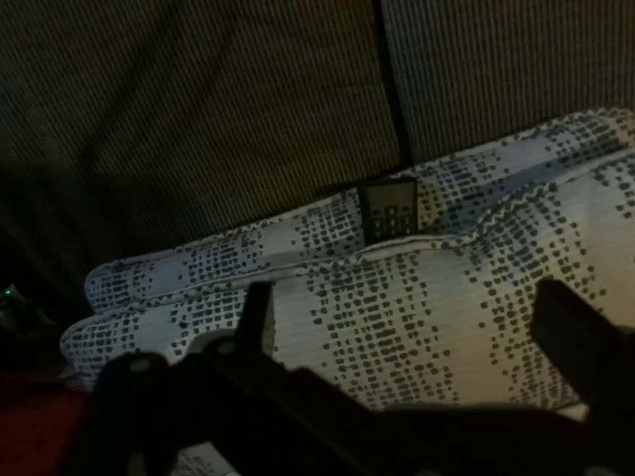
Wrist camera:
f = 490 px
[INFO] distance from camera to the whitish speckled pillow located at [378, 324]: 35.5 centimetres
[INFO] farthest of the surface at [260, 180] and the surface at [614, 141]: the surface at [260, 180]
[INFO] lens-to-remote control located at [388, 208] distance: 42.2 centimetres
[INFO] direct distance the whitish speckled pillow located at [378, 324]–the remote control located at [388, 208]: 11.3 centimetres
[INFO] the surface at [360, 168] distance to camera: 49.5 centimetres
